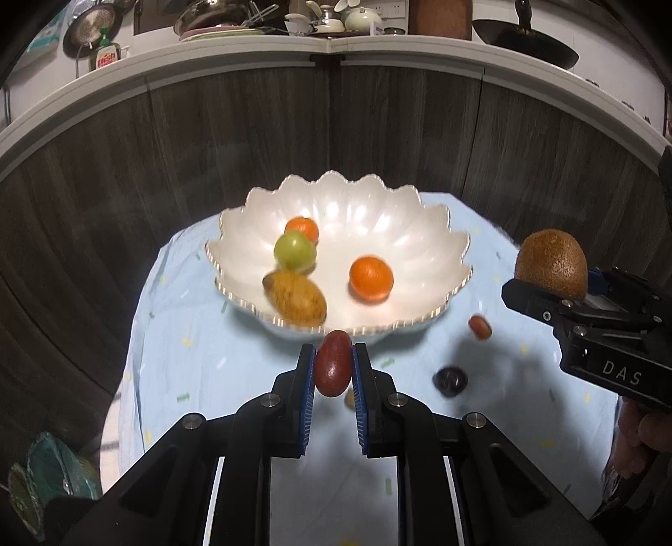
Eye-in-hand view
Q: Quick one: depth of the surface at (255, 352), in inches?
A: 9.1 in
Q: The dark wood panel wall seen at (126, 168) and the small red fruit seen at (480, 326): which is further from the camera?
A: the dark wood panel wall
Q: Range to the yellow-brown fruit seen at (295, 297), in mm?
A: 222 mm
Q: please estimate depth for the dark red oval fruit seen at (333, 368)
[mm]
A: 107 mm
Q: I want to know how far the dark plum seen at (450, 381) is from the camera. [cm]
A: 18.9 cm
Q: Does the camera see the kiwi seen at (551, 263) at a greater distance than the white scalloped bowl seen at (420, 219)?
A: no
